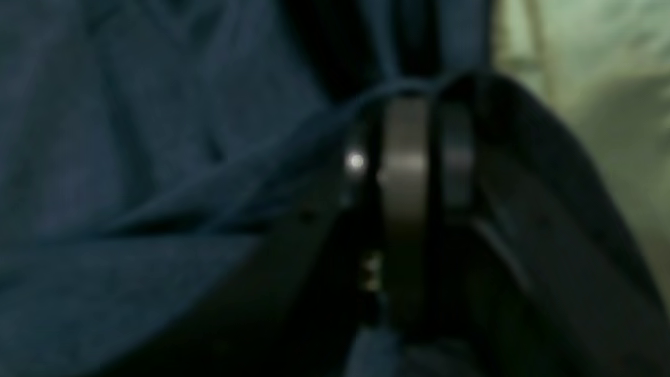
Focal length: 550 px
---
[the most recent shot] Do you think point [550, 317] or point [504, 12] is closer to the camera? point [550, 317]
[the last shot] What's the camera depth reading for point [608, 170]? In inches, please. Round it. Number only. 5
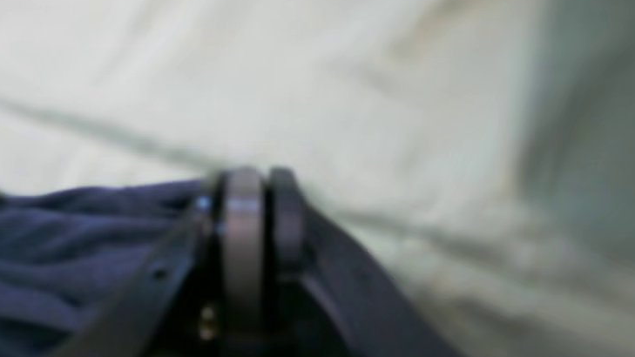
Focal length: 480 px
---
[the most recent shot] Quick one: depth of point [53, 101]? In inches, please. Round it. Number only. 9
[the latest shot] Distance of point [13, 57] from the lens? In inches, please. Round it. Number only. 10
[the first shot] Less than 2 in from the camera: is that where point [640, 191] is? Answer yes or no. no
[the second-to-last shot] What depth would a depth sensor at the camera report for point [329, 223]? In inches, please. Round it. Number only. 3
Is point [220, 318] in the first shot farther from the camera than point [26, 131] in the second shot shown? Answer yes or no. no
